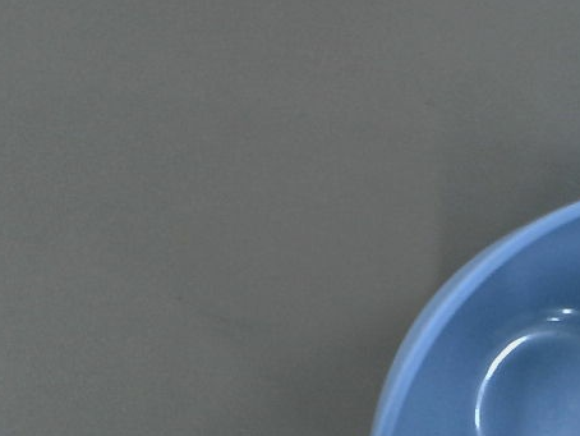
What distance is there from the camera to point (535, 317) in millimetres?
190

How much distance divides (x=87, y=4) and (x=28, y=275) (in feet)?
0.298

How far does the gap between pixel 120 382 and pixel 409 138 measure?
0.411 ft

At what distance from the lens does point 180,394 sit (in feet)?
0.659

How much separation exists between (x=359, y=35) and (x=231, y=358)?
117 millimetres

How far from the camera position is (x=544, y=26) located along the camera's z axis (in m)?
0.201

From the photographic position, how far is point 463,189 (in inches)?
7.91

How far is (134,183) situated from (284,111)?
5.5 centimetres

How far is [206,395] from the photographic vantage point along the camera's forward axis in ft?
0.660

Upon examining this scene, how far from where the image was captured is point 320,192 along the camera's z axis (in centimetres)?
20.0

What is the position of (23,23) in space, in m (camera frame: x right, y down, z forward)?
(-0.087, -0.064, 0.198)

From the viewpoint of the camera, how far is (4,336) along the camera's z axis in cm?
20.0

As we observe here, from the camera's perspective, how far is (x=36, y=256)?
19.9cm

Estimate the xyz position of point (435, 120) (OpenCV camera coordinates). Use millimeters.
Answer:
(50, -33, 200)

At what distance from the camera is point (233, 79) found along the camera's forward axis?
199 millimetres

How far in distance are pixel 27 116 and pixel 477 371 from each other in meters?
0.168

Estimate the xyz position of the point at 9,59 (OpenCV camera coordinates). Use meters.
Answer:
(-0.091, -0.052, 0.198)
